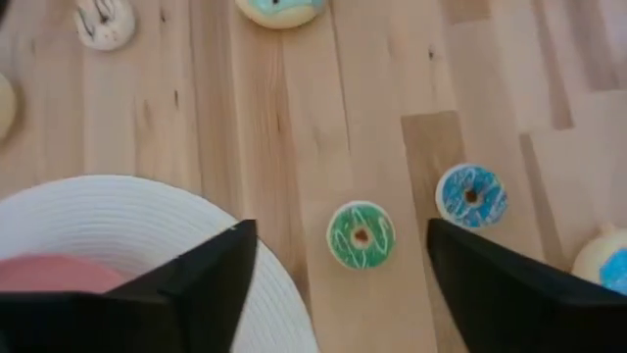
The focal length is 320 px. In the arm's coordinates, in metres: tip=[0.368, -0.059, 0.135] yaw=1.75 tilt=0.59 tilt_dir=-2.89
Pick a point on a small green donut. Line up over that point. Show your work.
Small green donut: pixel (361, 235)
Going straight down, the gripper lands at: (338, 246)
Error right in the picture ≈ 0.016 m
Error up in the picture ≈ 0.007 m
Picture right, in the arm's axes = (cos(yaw), sin(yaw)) = (cos(1.75), sin(1.75)) = (-0.178, 0.984)
Picture up, in the arm's axes = (-sin(yaw), cos(yaw)) = (-0.984, -0.178)
Move = error right × picture right + error up × picture up = 0.016 × (-0.178, 0.984) + 0.007 × (-0.984, -0.178) = (-0.010, 0.014) m
Target = tip + move = (0.368, -0.059) + (-0.010, 0.014) = (0.358, -0.045) m
Length of the move = √((-0.010)² + 0.014²) = 0.017 m
Lined up already (within 0.02 m)? 0.017 < 0.02, so yes
